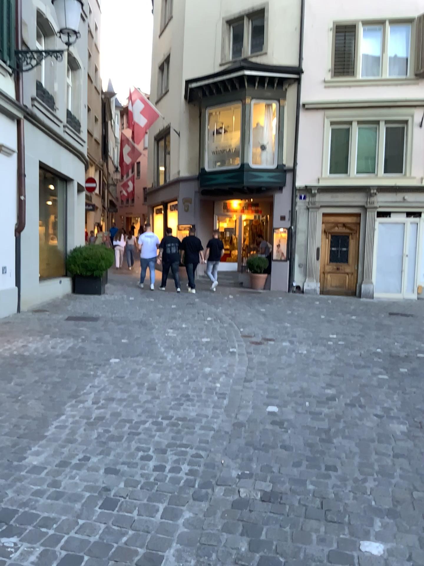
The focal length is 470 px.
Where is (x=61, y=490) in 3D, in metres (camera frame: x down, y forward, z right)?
(1.07, 2.37, -0.75)

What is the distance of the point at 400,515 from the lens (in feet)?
7.30

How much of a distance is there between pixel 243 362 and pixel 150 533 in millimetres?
2978

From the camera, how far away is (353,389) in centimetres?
408

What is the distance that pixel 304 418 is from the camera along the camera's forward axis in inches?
135

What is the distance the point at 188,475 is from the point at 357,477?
923mm

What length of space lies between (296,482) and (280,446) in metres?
0.43

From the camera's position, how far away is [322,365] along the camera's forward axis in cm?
489

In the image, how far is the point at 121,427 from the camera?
3172 millimetres

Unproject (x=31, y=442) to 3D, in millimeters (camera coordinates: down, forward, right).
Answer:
(1009, 2887, -1101)

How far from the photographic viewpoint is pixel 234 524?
215cm

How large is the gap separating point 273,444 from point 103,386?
64.5 inches

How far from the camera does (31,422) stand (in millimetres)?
3184

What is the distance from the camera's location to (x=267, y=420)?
133 inches

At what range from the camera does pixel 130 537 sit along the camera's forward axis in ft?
6.66

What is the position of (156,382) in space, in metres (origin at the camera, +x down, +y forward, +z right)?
(0.93, 4.18, -0.48)
